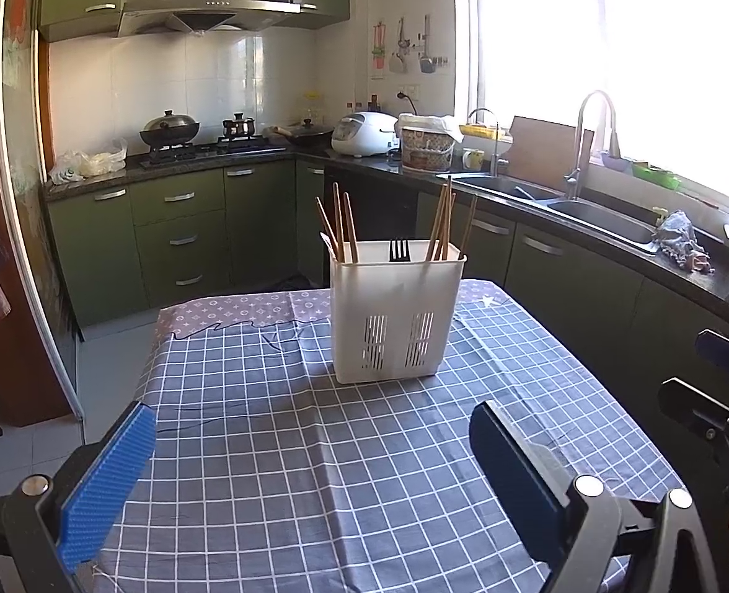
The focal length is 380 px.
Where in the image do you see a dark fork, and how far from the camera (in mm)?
(399,250), 442 mm

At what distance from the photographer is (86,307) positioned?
4.939 feet

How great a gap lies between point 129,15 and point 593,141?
2.099 meters

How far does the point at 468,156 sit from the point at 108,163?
5.599ft

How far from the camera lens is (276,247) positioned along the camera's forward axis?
2.066 m

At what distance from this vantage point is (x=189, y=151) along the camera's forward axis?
1753mm

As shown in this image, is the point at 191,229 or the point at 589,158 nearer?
the point at 589,158

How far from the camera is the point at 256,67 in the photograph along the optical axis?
2024mm

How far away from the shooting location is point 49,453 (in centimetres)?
94.3

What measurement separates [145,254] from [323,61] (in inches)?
66.29

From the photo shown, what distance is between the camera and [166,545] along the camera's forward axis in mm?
235

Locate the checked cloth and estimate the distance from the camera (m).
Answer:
(315,484), 0.321 m

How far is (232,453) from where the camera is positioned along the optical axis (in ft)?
1.115

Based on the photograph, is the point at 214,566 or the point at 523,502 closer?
the point at 523,502

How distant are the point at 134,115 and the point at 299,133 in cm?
97.0

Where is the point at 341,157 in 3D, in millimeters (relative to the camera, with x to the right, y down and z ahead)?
(-95, -639, 1680)

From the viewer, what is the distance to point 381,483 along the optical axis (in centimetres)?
32.6

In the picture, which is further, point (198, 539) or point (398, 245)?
point (398, 245)

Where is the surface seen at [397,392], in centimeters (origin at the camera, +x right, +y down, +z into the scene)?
(4.1, 11.3, 44.4)
